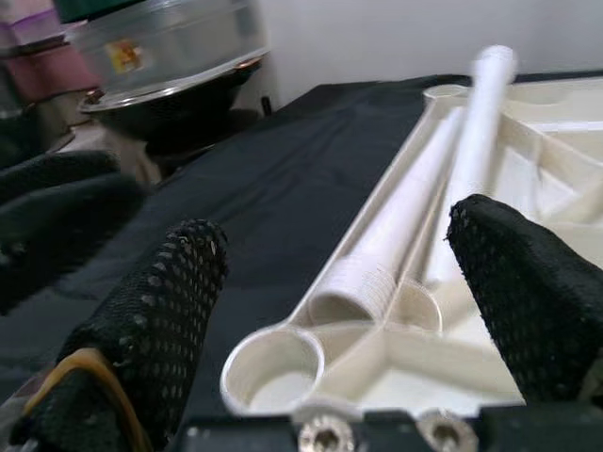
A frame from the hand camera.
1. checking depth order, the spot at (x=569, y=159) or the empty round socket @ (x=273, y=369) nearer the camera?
The empty round socket @ (x=273, y=369).
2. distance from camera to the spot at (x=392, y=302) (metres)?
0.197 m.
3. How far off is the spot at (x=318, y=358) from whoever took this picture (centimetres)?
17.1 cm.
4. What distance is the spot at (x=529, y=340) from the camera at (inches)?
2.7 in.
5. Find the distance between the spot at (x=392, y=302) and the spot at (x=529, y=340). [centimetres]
12.9 cm.
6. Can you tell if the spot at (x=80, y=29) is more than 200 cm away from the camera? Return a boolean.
False
